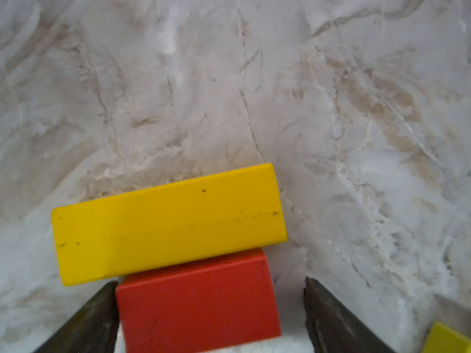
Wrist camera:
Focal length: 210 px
In this image, is the red block at [200, 302] less than 4.7 cm from the tips of the fingers? Answer: yes
In the photo, does the yellow block at [168, 223] appear to the left of the hand? Answer: yes
Camera distance of the yellow block at [168, 223]? Answer in cm. Answer: 8.4
